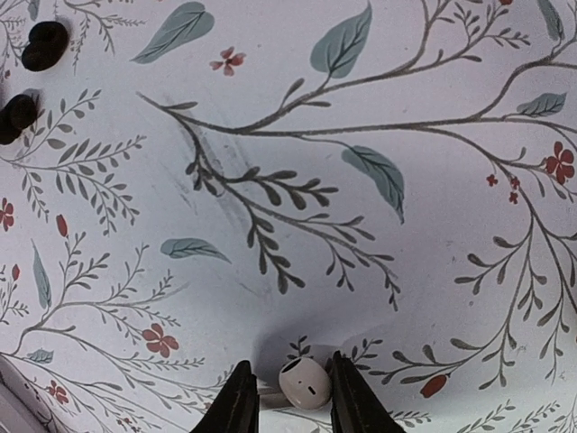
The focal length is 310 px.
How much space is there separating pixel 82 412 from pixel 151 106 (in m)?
0.15

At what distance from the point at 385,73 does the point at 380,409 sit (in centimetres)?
9.6

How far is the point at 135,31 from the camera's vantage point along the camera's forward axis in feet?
0.31

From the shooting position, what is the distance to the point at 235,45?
0.09 meters

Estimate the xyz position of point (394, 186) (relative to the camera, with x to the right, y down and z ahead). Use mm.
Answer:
(32, -9, 89)

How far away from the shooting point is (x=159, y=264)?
9.9cm

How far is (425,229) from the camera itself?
8.9cm

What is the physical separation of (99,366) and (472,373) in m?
0.15

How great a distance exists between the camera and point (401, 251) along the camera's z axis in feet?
0.30

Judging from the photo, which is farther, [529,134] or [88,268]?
[88,268]

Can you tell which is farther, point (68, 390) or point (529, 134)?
point (68, 390)

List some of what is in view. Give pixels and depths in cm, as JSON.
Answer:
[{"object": "floral-printed tablecloth", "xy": [388, 81], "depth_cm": 8.8}]

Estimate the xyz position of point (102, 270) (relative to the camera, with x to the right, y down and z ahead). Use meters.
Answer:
(-0.072, 0.021, 0.102)

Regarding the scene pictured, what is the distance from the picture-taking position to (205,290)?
97 mm

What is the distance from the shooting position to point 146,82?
9.6 cm

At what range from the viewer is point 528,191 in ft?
0.28

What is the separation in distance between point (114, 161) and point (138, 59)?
4.0 cm
